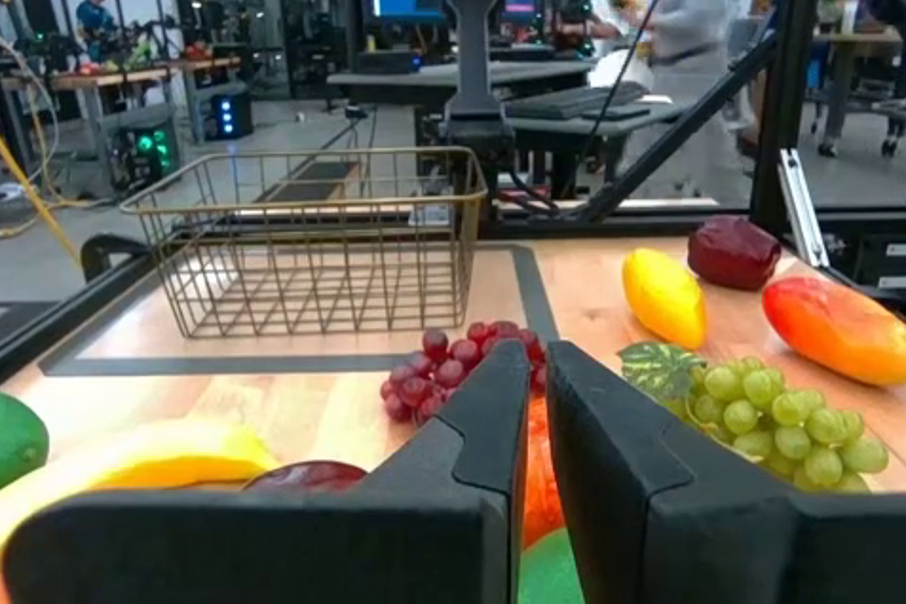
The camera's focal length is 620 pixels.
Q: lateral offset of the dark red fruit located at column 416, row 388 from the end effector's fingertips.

4.7 centimetres to the left

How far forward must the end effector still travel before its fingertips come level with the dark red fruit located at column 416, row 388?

24.0 centimetres

